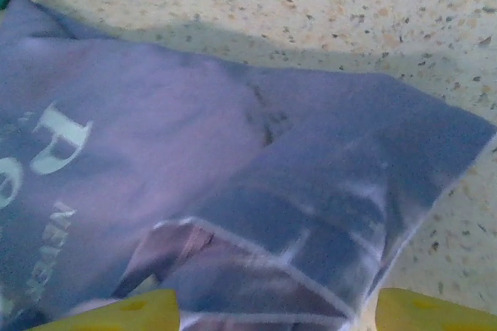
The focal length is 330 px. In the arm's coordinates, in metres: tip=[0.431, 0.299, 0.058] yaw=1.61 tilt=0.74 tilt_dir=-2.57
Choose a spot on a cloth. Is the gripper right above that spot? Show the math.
Cloth: at (262, 192)
Going straight down, the gripper lands at: (284, 301)
Offset right in the picture ≈ -0.001 m
Offset up in the picture ≈ 0.032 m
Picture right, in the arm's axes = (cos(yaw), sin(yaw)) = (cos(1.61), sin(1.61)) = (-0.039, 0.999)
Picture up, in the arm's axes = (-sin(yaw), cos(yaw)) = (-0.999, -0.039)
Move = offset right · picture right + offset up · picture up = -0.001 · (-0.039, 0.999) + 0.032 · (-0.999, -0.039) = (-0.032, -0.002) m
New position = tip + move = (0.431, 0.299) + (-0.032, -0.002) = (0.399, 0.297) m
Distance to move = √((-0.032)² + (-0.002)²) = 0.032 m
Lined up (within 0.02 m)? 0.032 ≥ 0.02, so no
